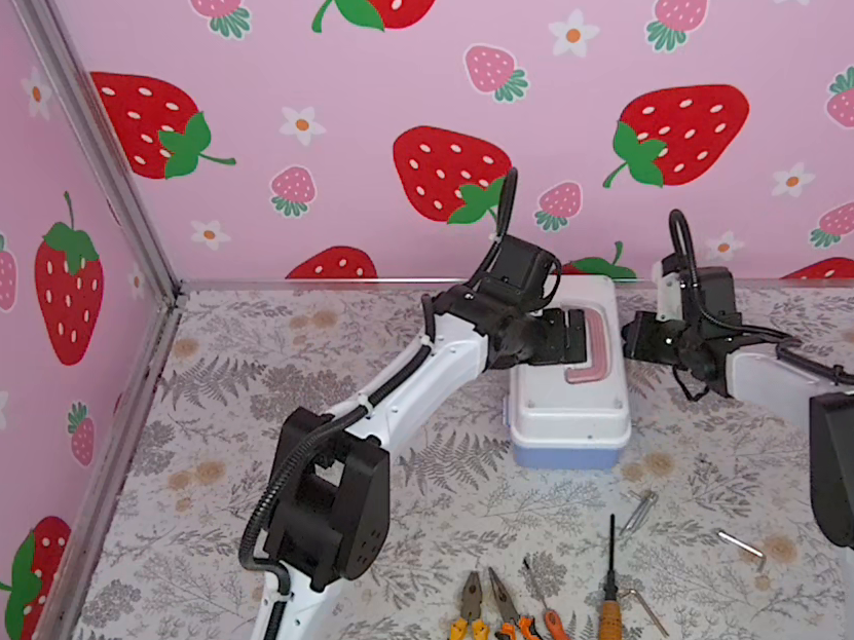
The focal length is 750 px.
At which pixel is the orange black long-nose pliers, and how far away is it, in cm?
(510, 633), 86.9 cm
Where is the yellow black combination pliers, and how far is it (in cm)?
(473, 591), 90.2 cm
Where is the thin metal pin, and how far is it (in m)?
(634, 593), 0.908 m
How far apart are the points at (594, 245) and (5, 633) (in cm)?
95.1
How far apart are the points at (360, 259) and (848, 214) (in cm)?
78.6
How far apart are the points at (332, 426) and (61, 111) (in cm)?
67.9
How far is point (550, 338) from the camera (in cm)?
90.0
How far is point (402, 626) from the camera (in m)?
0.890
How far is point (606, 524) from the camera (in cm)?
97.2
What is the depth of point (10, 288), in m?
0.873
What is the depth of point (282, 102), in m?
1.033
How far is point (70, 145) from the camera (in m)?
1.016
